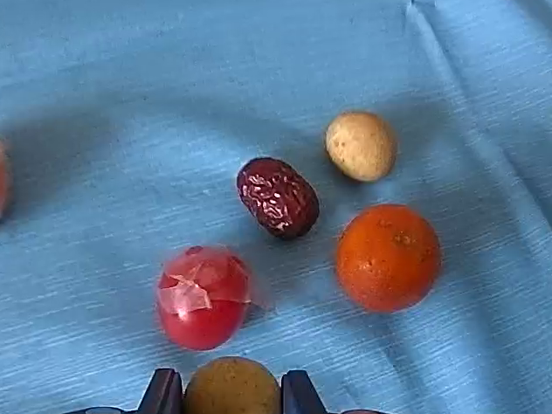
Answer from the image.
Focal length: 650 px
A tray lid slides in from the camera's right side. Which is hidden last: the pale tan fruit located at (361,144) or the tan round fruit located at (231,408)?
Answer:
the tan round fruit
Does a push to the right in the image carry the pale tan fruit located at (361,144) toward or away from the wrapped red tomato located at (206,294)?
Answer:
away from
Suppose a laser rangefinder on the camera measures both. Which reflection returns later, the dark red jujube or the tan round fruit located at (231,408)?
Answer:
the dark red jujube
